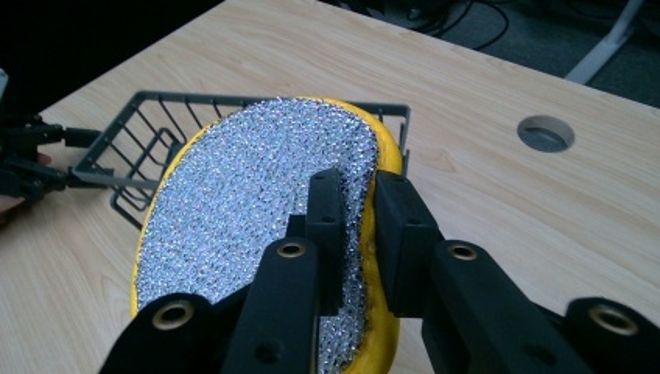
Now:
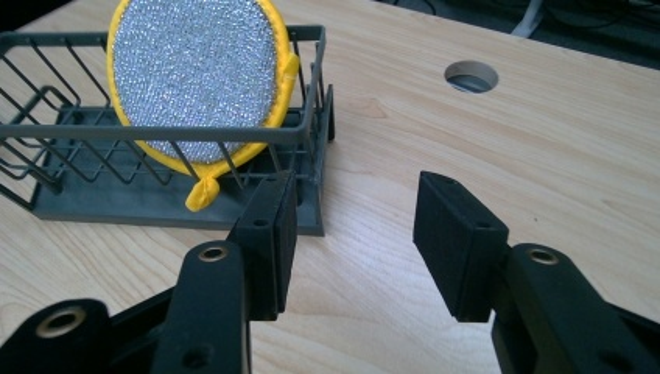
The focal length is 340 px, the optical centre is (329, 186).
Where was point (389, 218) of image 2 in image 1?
hidden
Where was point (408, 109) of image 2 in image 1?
[477, 165]
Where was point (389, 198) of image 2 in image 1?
hidden
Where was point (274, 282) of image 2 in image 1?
on the gripper
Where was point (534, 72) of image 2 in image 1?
[616, 133]
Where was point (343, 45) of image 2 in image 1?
[416, 91]
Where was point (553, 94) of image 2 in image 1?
[635, 160]
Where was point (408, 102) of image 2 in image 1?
[478, 156]
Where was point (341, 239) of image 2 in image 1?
hidden
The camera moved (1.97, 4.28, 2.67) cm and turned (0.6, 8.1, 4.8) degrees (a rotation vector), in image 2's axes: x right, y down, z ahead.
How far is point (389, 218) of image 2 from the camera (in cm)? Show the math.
In image 1: hidden, so can't triangulate
Depth ≈ 24.3 cm
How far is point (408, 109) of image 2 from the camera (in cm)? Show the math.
In image 1: (477, 165)
Lens distortion: small
With the camera's turn undone = (477, 165) rotated by (-0.6, -8.1, -4.8) degrees = (421, 160)
Disparity in y = 160 - 109 = 51 px
Pixels from centre = 160 - 186 = -26 px
Depth = (focal length * move down - pixels from centre * move ahead) / disparity = (340 * 4.28 - (-26) * 2.67) / 51 = (1455.2 - (-69.42)) / 51 = 1524.62 / 51 = 29.9 cm
